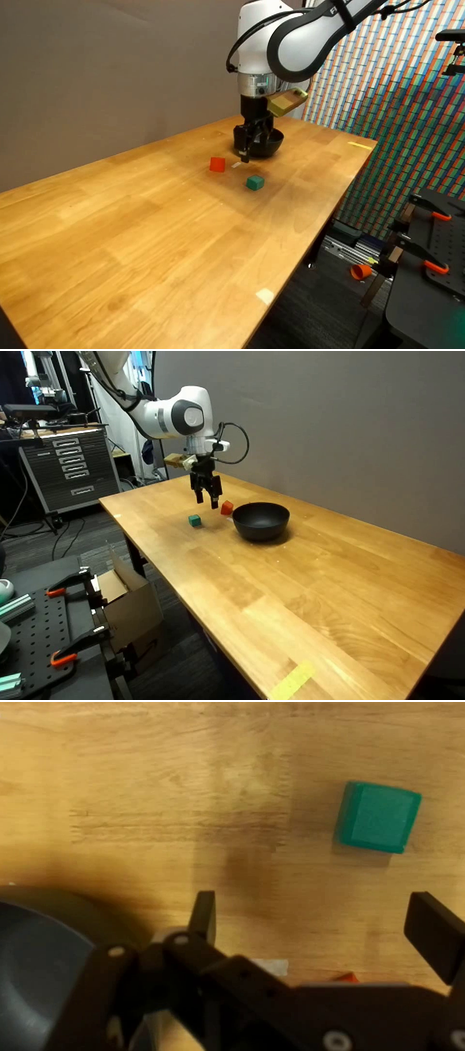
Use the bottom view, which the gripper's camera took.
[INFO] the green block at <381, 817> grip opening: 4.0cm
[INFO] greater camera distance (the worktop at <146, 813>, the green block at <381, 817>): The worktop
